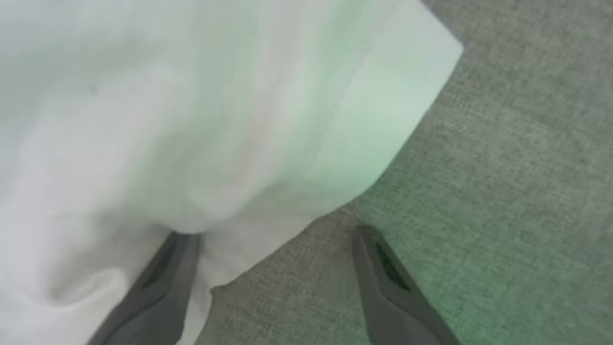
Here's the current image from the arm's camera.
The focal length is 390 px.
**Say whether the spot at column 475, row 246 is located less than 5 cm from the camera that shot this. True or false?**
false

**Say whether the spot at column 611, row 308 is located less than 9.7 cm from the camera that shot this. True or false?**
false

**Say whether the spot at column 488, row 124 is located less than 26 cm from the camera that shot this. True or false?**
true

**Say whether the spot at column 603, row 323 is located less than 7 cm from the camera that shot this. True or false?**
false

